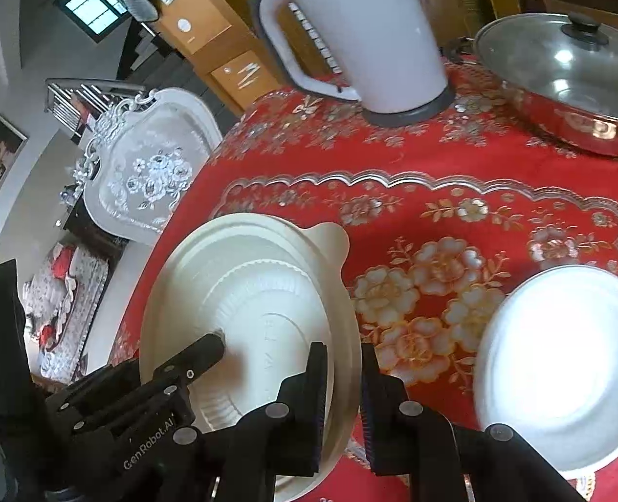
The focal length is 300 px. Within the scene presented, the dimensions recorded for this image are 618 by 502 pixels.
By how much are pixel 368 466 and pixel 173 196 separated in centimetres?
90.8

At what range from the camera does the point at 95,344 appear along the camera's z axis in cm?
246.7

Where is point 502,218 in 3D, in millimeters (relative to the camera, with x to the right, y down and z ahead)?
(171, -32, 227)

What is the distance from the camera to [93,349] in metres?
2.459

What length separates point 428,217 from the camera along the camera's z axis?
0.271 meters

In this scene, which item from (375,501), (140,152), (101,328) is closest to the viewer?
(375,501)

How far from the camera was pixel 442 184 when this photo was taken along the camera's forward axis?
0.918ft

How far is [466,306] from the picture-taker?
211mm

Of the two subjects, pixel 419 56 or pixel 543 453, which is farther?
pixel 419 56

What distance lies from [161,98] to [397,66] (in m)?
0.710

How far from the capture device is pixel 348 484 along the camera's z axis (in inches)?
7.36

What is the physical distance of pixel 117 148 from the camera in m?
0.733

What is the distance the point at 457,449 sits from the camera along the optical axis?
52mm

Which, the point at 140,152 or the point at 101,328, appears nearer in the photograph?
the point at 140,152

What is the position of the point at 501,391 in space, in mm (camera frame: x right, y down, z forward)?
(113, 82, 137)

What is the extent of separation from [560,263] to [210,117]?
0.881 m

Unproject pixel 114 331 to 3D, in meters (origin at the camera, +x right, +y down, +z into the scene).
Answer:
(-1.818, 0.692, 2.292)

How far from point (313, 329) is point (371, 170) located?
240 mm

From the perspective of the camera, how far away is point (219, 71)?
105.8 cm

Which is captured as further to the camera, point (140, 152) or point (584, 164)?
point (140, 152)

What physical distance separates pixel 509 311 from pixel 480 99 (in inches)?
11.89

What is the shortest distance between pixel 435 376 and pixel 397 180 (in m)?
0.208

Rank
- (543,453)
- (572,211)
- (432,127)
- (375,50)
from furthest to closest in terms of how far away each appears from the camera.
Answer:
(432,127), (375,50), (572,211), (543,453)
